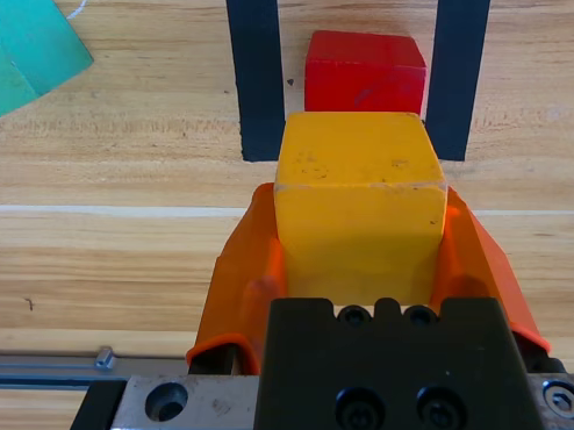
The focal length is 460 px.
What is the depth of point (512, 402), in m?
0.065
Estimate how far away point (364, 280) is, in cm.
12.3
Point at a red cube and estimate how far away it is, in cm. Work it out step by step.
Pixel: (365, 71)
Edges: (304, 70), (425, 76)
Span in pixels = √((425 - 304)² + (76 - 70)²) = 121 px
True span ≈ 3.9 cm
Depth = focal length × true span / span in pixels = 460 × 3.9 / 121 = 14.8 cm
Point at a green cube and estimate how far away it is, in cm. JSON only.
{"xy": [12, 41], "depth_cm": 15.2}
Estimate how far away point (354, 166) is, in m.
0.115
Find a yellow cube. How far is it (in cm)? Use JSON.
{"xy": [360, 194], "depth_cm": 11.0}
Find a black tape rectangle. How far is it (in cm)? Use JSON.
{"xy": [259, 58], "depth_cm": 18.7}
